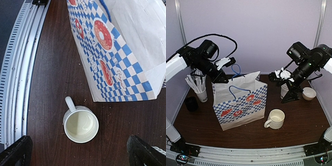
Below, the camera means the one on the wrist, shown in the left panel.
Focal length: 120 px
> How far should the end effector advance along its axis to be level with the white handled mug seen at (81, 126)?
Roughly 20.8 cm
